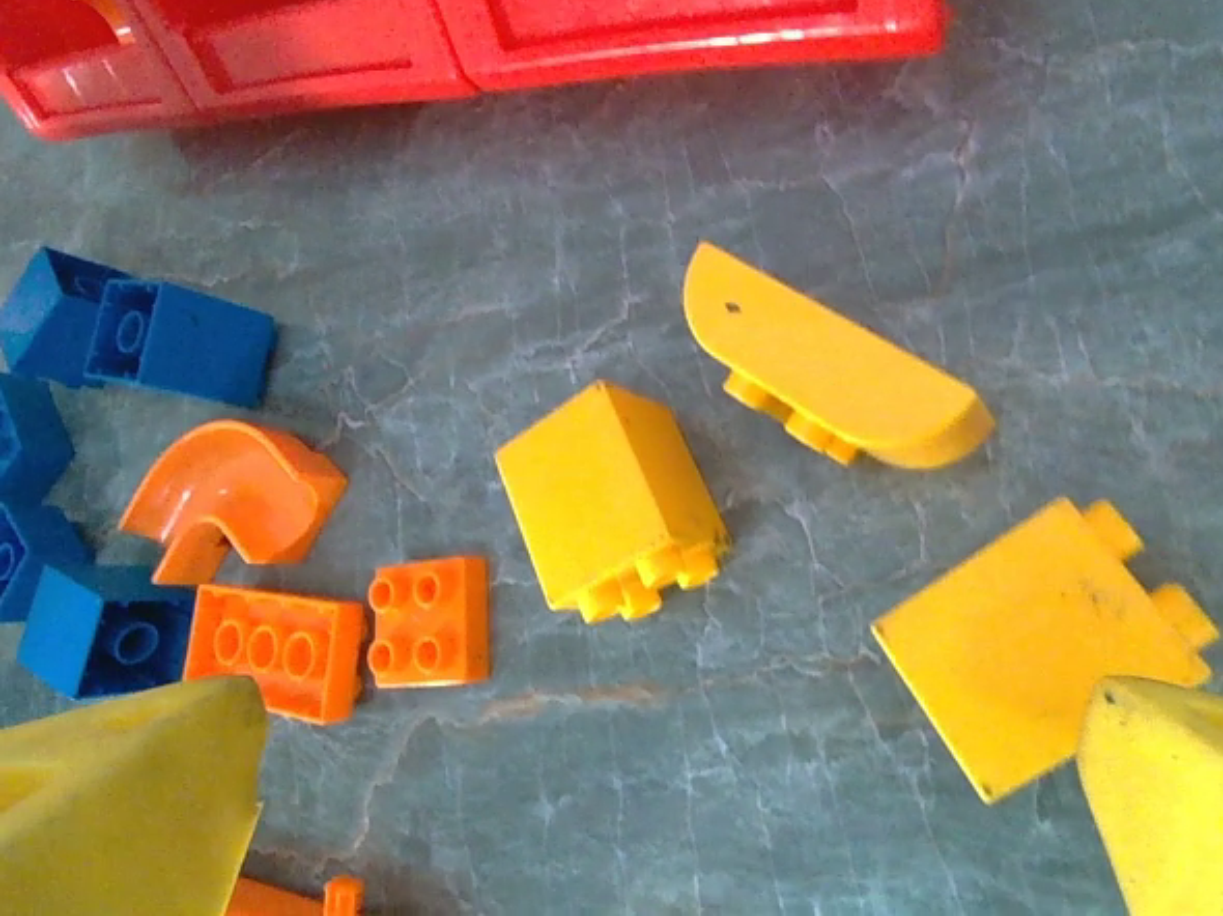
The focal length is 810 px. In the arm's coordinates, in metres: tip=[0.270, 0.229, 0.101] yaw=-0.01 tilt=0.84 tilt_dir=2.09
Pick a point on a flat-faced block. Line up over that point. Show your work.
Flat-faced block: at (618, 521)
Spot straight below the gripper: (876, 670)
Error right in the image ≈ -0.041 m
Error up in the image ≈ 0.029 m
Image right, in the arm's axes = (cos(yaw), sin(yaw)) = (cos(-0.01), sin(-0.01)) = (1.000, -0.010)
Image up, in the arm's axes = (-sin(yaw), cos(yaw)) = (0.010, 1.000)
Move = error right × image right + error up × image up = -0.041 × (1.000, -0.010) + 0.029 × (0.010, 1.000) = (-0.041, 0.029) m
Target = tip + move = (0.270, 0.229) + (-0.041, 0.029) = (0.229, 0.258) m
Length of the move = √((-0.041)² + 0.029²) = 0.050 m
Lined up to begin with (within 0.02 m)? 0.050 ≥ 0.02, so no
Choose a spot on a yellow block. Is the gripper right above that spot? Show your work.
Yellow block: at (844, 392)
Spot straight below the gripper: (876, 670)
Error right in the image ≈ 0.006 m (measured parallel to the ground, though from here the point appears left of the landing spot)
Error up in the image ≈ 0.050 m
Image right, in the arm's axes = (cos(yaw), sin(yaw)) = (cos(-0.01), sin(-0.01)) = (1.000, -0.010)
Image up, in the arm's axes = (-sin(yaw), cos(yaw)) = (0.010, 1.000)
Move = error right × image right + error up × image up = 0.006 × (1.000, -0.010) + 0.050 × (0.010, 1.000) = (0.007, 0.050) m
Target = tip + move = (0.270, 0.229) + (0.007, 0.050) = (0.277, 0.279) m
Length of the move = √(0.007² + 0.050²) = 0.050 m
Lined up (within 0.02 m)? 0.050 ≥ 0.02, so no
